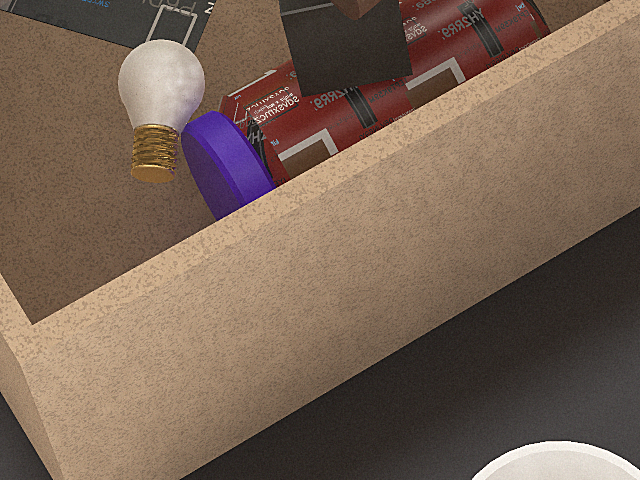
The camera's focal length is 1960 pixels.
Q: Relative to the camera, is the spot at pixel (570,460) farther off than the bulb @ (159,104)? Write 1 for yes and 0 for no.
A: 0
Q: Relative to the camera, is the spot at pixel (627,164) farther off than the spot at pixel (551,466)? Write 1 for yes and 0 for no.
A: 1
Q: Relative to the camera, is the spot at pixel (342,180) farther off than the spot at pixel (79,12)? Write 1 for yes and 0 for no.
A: 0
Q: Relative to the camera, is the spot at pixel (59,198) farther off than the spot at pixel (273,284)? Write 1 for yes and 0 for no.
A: 1
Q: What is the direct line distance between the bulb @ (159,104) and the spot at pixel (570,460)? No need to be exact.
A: The Euclidean distance from the bulb @ (159,104) to the spot at pixel (570,460) measures 20 centimeters.
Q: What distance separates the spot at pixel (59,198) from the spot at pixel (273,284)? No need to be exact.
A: The actual distance between the spot at pixel (59,198) and the spot at pixel (273,284) is close to 18 centimeters.
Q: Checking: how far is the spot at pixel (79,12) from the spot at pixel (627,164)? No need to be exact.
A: The spot at pixel (627,164) lies at a distance from the spot at pixel (79,12) of about 24 centimeters.
